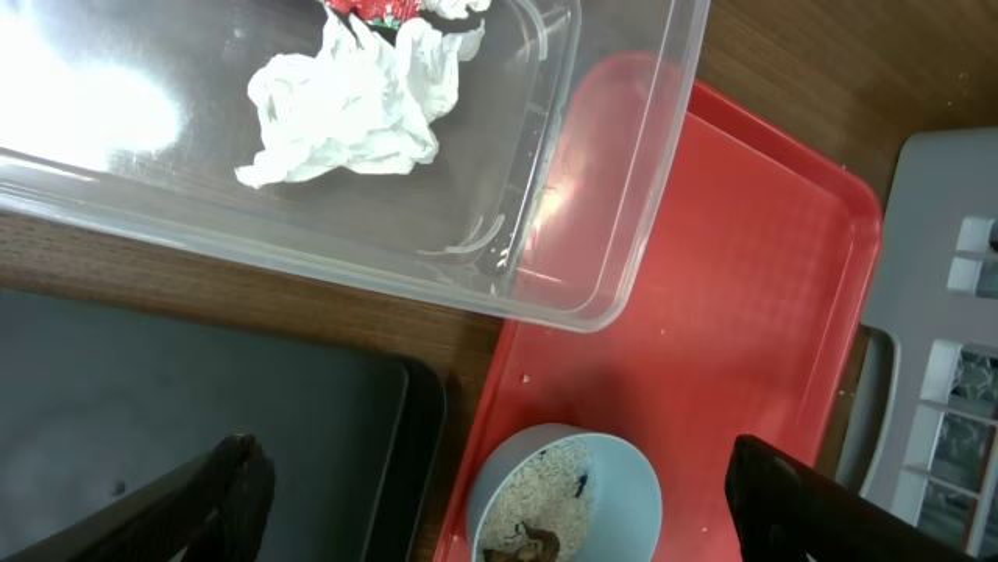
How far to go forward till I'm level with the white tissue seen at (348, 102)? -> Roughly 0.155 m.
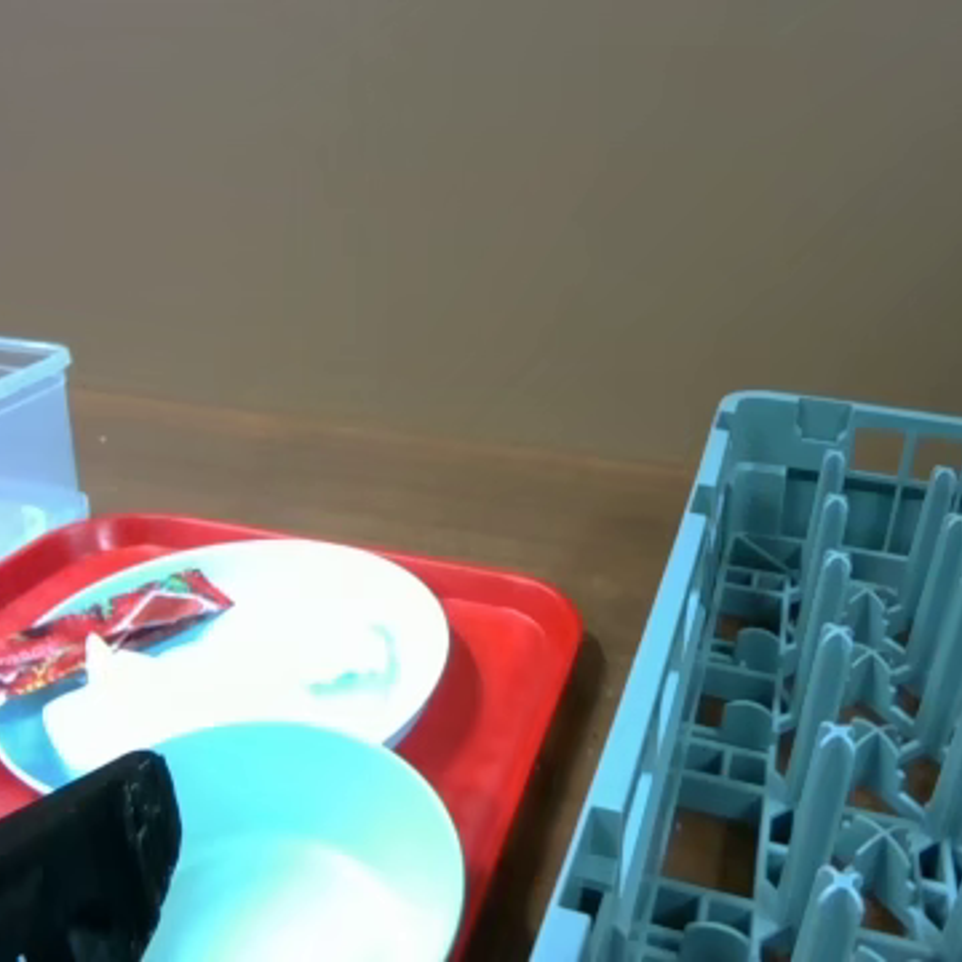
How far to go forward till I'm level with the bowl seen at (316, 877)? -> Roughly 0.130 m.
